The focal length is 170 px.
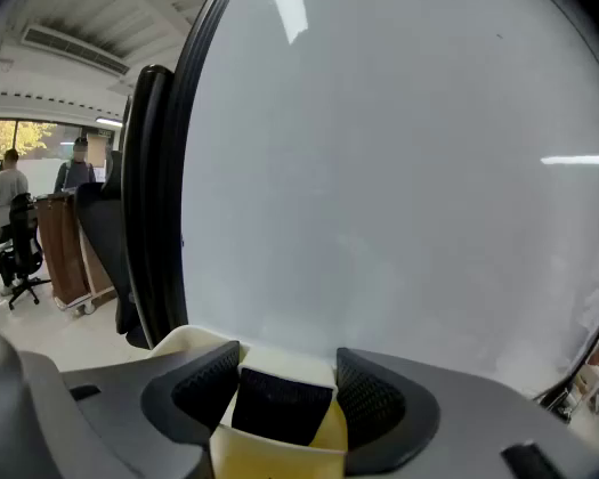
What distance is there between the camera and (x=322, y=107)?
0.244ft

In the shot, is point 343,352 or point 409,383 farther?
point 343,352

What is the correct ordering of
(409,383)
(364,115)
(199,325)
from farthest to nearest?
(199,325)
(364,115)
(409,383)

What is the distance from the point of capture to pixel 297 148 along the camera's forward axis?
79 millimetres

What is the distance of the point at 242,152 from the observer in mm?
81

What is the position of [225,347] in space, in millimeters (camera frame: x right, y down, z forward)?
(-44, 65, 86)

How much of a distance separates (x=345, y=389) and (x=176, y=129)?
7.07 inches

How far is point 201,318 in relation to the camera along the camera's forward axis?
0.105m

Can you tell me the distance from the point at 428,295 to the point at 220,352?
0.409 ft

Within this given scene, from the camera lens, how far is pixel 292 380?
3.02 inches

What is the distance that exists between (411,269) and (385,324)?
1.62 inches

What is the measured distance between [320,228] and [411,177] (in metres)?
0.054

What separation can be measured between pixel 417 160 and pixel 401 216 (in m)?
0.030

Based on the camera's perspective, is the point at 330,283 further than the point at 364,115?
Yes

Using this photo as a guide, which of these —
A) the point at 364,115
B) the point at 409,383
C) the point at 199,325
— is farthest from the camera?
the point at 199,325

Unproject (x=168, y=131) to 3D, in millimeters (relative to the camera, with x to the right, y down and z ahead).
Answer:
(-74, -65, 76)

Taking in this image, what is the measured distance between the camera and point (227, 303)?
100 mm

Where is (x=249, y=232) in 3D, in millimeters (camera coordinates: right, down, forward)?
(-26, -4, 87)

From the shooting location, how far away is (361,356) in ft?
0.271

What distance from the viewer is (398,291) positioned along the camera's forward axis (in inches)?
3.60

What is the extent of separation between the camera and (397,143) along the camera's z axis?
0.075 meters

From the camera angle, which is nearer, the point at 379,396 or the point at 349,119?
the point at 379,396

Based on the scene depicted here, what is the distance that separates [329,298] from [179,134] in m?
0.132
